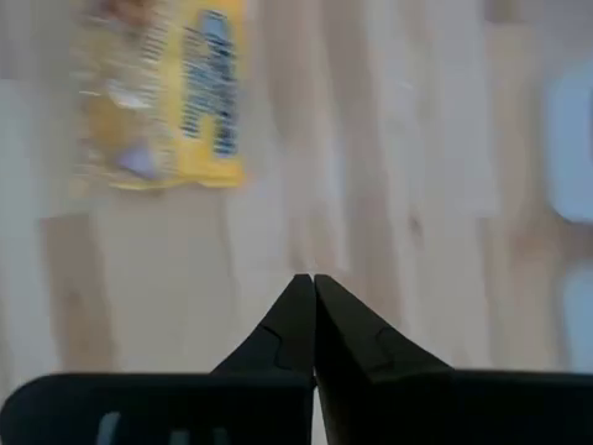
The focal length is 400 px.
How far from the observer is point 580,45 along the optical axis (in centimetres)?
33.2

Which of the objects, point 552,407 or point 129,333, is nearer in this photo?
point 552,407

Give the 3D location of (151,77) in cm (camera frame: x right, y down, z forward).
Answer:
(-9.0, -9.0, 24.4)

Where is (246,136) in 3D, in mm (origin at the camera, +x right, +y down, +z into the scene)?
(-37, -63, 294)

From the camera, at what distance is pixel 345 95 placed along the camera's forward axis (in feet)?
0.998

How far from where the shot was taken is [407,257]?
315mm

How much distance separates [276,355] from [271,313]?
0.018 m

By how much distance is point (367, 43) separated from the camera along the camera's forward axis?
0.306 m

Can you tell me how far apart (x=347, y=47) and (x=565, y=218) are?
22.1 cm

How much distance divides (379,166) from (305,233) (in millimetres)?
76

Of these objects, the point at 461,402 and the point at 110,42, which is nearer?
the point at 461,402

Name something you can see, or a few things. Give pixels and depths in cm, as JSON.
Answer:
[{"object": "yellow packet", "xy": [164, 105], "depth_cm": 24.9}]

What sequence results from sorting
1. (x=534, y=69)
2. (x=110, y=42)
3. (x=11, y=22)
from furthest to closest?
(x=534, y=69), (x=11, y=22), (x=110, y=42)

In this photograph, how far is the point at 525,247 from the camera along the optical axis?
1.084 ft

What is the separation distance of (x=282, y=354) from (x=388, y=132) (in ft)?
0.892

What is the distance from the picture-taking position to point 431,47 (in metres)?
0.313

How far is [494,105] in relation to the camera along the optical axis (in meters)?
0.323

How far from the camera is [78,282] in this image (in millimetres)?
278
